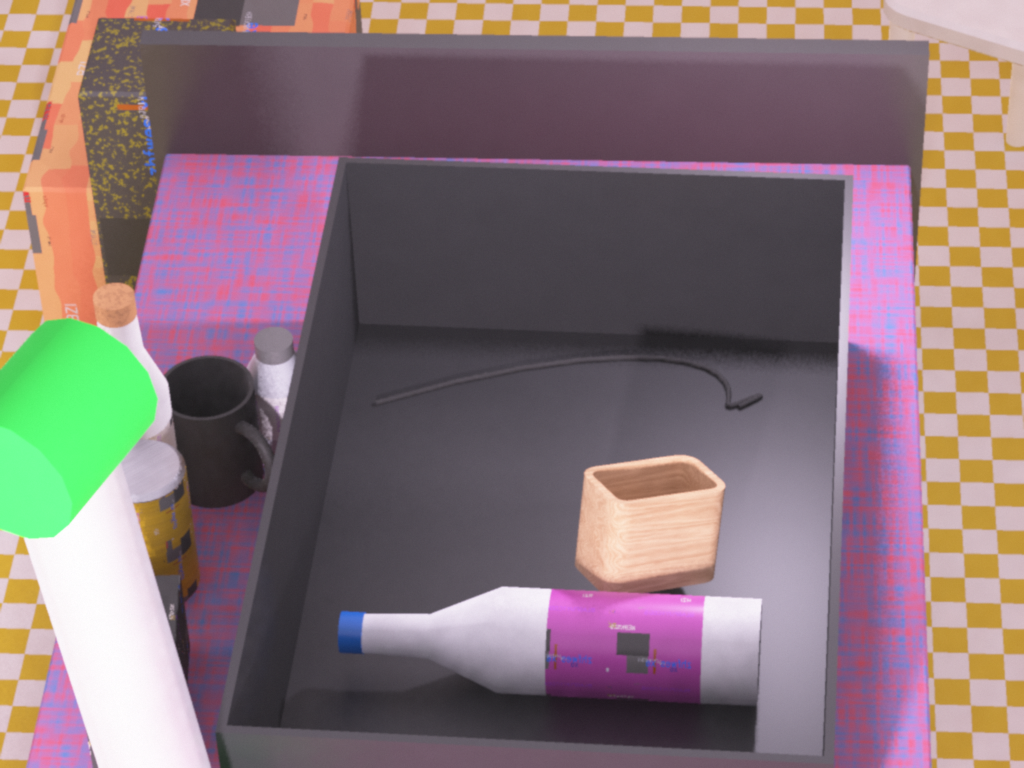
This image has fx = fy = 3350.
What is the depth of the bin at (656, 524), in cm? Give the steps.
Actual span: about 10.1 cm
Edge pixels: (580, 517), (719, 531)
Span in the image = sqrt((719 - 580)^2 + (531 - 517)^2) = 140 px
Depth = focal length * actual span / span in the image = 3350 * 10.1 / 140 = 241.7 cm
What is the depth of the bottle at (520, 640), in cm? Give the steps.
Actual span: about 30.2 cm
Edge pixels: (338, 632), (759, 652)
Span in the image = sqrt((759 - 338)^2 + (652 - 632)^2) = 421 px
Depth = focal length * actual span / span in the image = 3350 * 30.2 / 421 = 240.3 cm
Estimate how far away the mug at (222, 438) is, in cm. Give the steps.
Actual span: about 11.5 cm
Edge pixels: (201, 356), (238, 502)
Span in the image = sqrt((238 - 201)^2 + (502 - 356)^2) = 151 px
Depth = focal length * actual span / span in the image = 3350 * 11.5 / 151 = 255.1 cm
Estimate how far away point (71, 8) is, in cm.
448.6
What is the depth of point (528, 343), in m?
2.70
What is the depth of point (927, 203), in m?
4.13
